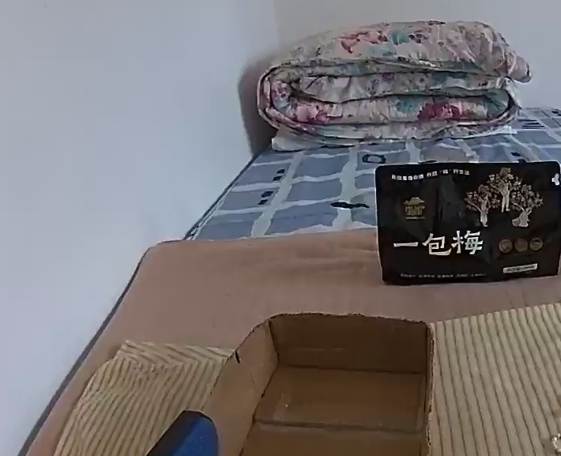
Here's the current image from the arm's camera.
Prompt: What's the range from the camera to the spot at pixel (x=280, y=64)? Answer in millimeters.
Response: 1261 mm

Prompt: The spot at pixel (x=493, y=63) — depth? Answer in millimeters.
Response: 1145 mm

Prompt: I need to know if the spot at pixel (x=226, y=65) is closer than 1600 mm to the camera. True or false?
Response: true

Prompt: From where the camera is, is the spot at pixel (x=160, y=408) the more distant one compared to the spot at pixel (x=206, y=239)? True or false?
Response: false

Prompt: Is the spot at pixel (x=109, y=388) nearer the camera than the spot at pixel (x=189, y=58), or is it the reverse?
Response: the spot at pixel (x=109, y=388)

